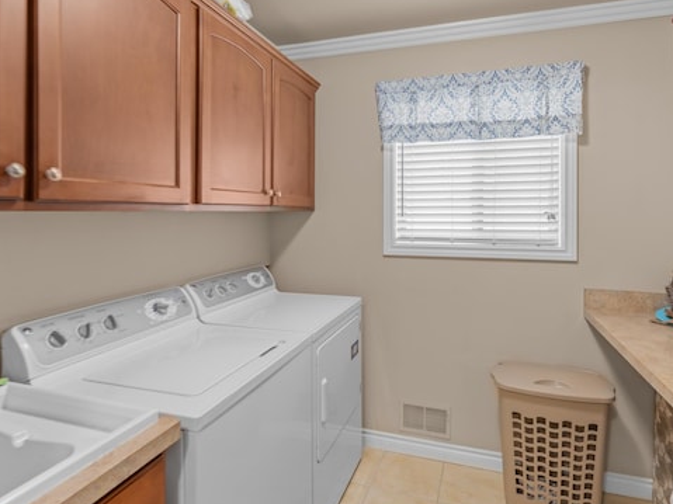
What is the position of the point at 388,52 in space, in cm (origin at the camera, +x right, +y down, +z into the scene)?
(29, -112, 256)

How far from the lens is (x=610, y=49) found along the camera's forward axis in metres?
2.20

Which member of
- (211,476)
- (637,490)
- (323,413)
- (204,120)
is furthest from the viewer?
(637,490)

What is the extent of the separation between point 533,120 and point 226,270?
1.76 meters

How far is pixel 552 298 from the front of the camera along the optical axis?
2.33m

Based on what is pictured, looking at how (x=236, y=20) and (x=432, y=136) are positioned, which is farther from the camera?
(x=432, y=136)

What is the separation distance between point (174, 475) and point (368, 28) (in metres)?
2.32

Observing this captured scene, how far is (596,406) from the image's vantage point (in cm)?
195

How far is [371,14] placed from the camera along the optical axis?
7.58ft

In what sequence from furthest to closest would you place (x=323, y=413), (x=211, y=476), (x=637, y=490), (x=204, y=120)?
(x=637, y=490) > (x=323, y=413) > (x=204, y=120) > (x=211, y=476)

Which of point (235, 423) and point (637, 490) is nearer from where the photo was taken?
point (235, 423)

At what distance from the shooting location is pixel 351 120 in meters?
2.63

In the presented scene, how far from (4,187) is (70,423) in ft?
1.82

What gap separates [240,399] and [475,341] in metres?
1.60

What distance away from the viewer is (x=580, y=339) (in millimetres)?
2309

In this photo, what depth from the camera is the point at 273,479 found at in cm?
143

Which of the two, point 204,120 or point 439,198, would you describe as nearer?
point 204,120

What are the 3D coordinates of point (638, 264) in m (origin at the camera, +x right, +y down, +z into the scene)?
(1.48, 0.06, 2.20)

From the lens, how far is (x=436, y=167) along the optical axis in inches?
99.6

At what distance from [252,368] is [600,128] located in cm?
202

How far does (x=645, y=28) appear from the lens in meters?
2.15

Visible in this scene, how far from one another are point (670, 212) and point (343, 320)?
1.65 meters

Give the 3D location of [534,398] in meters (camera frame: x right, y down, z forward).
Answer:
(0.90, 0.66, 2.03)
